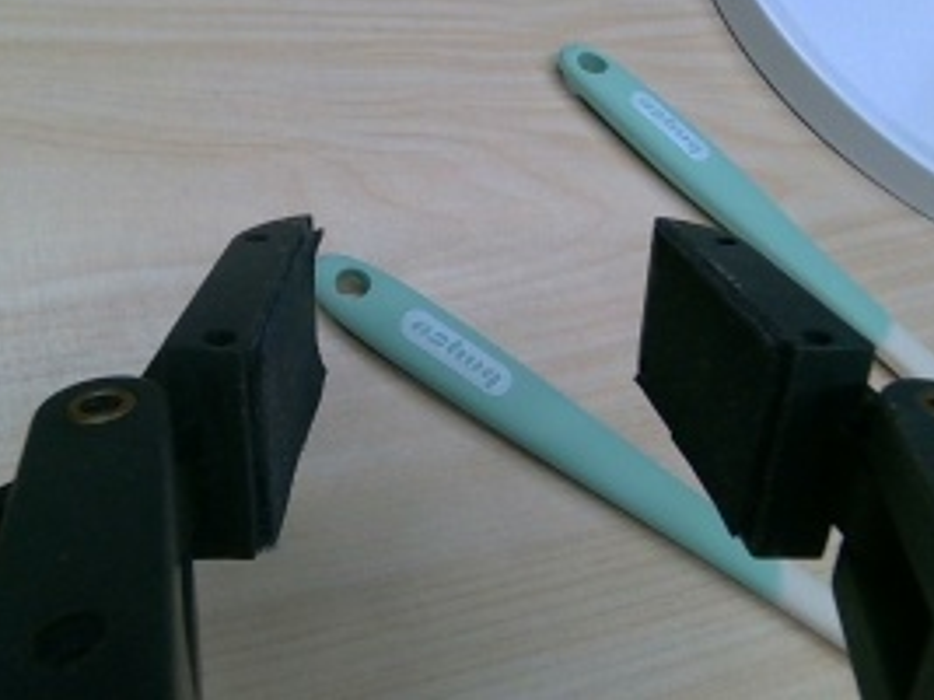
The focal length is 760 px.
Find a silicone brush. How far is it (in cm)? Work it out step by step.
Position in the image: (390, 316)
Edge pixels: (567, 473), (601, 421)
Size in pixels = √((601 − 567)² + (473 − 421)²) = 62 px
Physical size ≈ 1.2 cm
Distance from the camera = focal length × physical size ÷ size in pixels = 760 × 1.2 ÷ 62 = 14.7 cm
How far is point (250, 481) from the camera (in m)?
0.078
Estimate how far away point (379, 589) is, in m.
0.132
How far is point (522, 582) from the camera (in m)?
0.138
